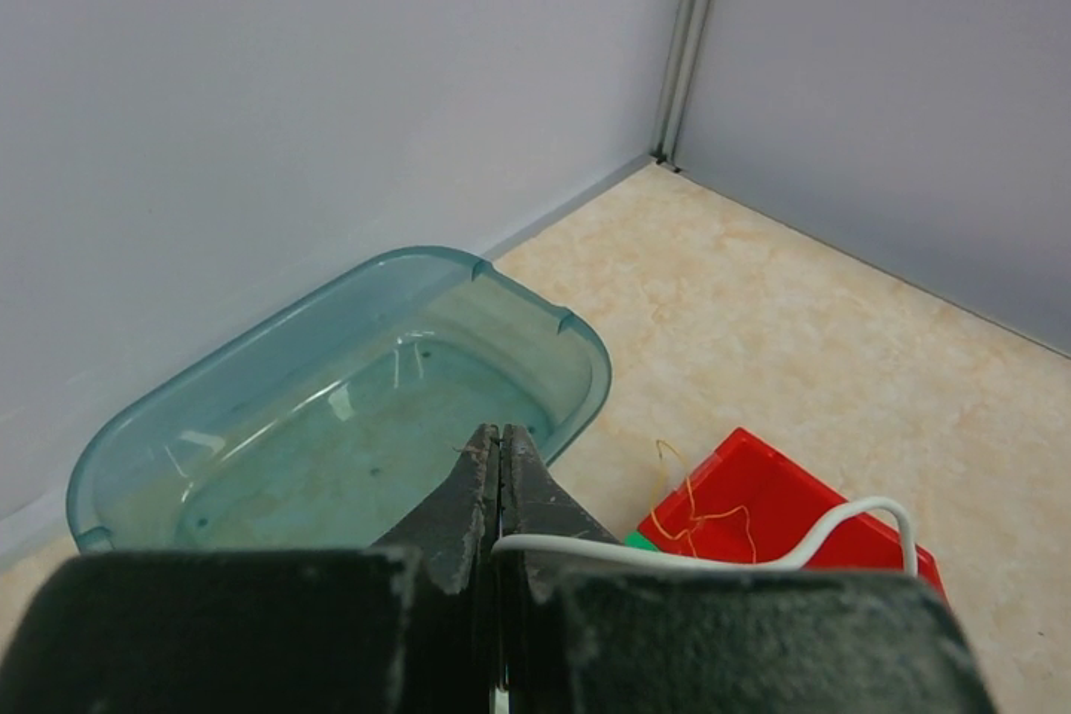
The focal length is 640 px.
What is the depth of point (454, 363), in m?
0.604
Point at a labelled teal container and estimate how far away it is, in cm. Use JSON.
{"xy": [295, 439], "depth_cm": 54.1}
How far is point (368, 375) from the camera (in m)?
0.591
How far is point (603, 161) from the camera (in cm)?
82.0
